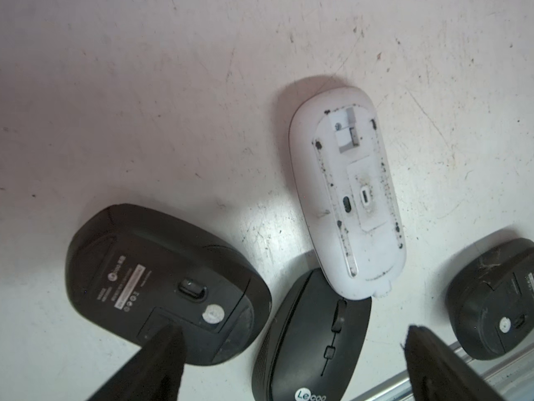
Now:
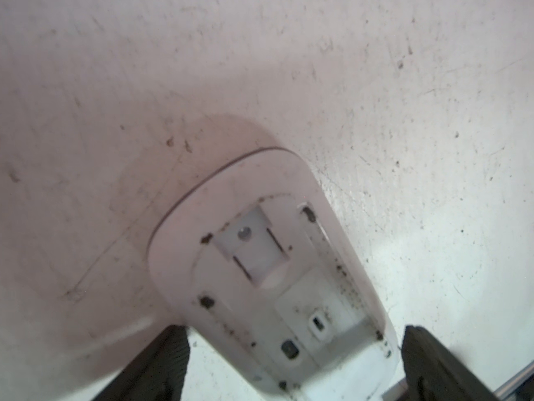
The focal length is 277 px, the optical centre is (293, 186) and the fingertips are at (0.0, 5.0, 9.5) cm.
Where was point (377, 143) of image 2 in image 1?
[460, 45]
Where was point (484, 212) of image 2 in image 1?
out of view
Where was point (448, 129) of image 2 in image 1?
[505, 40]
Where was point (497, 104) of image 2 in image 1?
out of view
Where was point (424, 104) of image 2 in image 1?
[489, 22]
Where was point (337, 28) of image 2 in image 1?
out of view
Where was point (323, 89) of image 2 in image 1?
[430, 6]
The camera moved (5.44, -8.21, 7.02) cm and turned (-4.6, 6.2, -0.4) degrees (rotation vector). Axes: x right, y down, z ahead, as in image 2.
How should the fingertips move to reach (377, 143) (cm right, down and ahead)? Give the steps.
Same point in image 1: (460, 45)
Lens distortion: small, but non-square pixels can throw off triangulation
Depth: about 10.9 cm
Right of the camera = (x - centre x) * depth / focal length = (377 - 293) * 10.9 / 277 = 3.3 cm
Down from the camera = (y - centre y) * depth / focal length = (143 - 186) * 10.9 / 277 = -1.7 cm
Offset = (right, down, depth) - fingertips = (3.3, -1.7, 10.9) - (0.0, 5.0, 9.5) = (3.3, -6.7, 1.4) cm
Would the fingertips close on that exact spot? no
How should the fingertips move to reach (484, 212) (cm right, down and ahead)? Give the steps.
Same point in image 1: out of view, so can't triangulate
Depth: about 14.7 cm
Right of the camera = (x - centre x) * depth / focal length = (484 - 293) * 14.7 / 277 = 10.1 cm
Down from the camera = (y - centre y) * depth / focal length = (212 - 186) * 14.7 / 277 = 1.4 cm
Offset = (right, down, depth) - fingertips = (10.1, 1.4, 14.7) - (0.0, 5.0, 9.5) = (10.1, -3.6, 5.2) cm
Would the fingertips close on that exact spot? no
